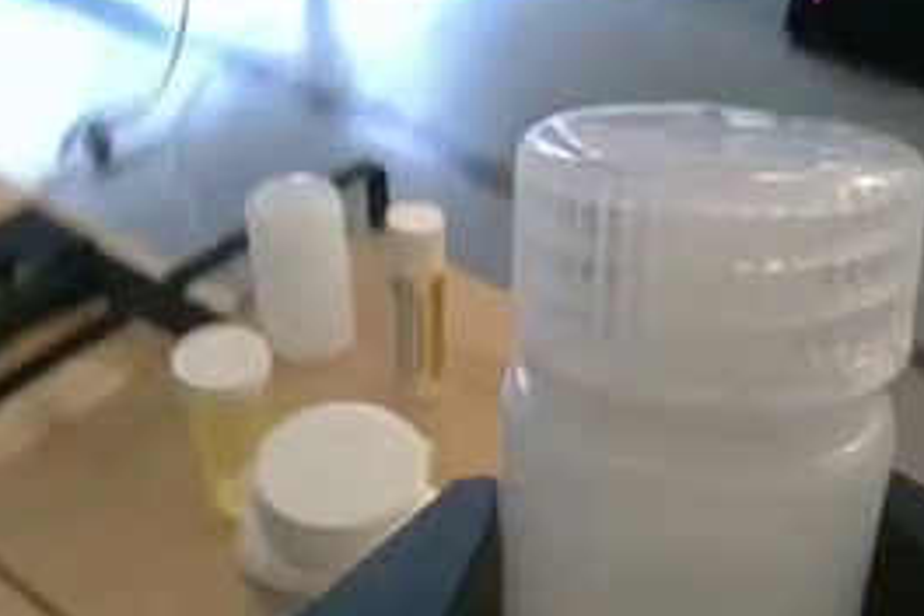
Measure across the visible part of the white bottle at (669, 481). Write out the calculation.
True size: about 3.0 cm
Opposite edges: (502, 463), (881, 505)
Size in the image = sqrt((881 - 502)^2 + (505 - 463)^2) = 381 px
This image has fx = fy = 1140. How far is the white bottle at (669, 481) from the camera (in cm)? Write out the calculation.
Depth = focal length * true size / size in the image = 1140 * 3.0 / 381 = 9.0 cm
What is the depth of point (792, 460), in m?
0.083
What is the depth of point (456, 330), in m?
0.428
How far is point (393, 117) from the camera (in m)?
2.538
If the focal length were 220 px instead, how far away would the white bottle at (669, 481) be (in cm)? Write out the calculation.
Depth = focal length * true size / size in the image = 220 * 3.0 / 381 = 1.7 cm
